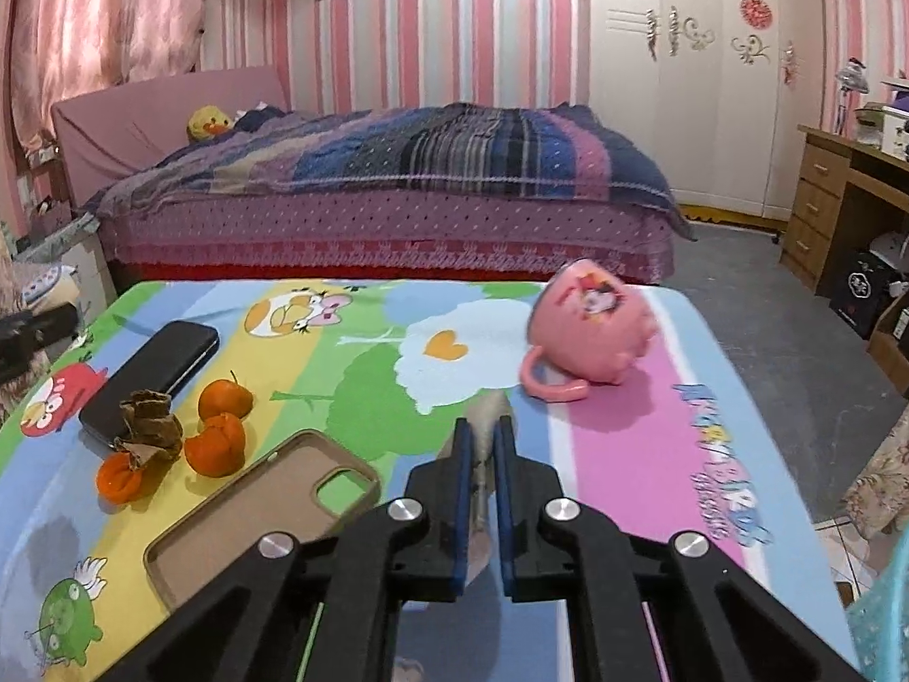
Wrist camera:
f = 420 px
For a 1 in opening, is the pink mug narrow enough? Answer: No
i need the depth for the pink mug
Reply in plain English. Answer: From where the picture was taken, the pink mug is about 10.5 in away.
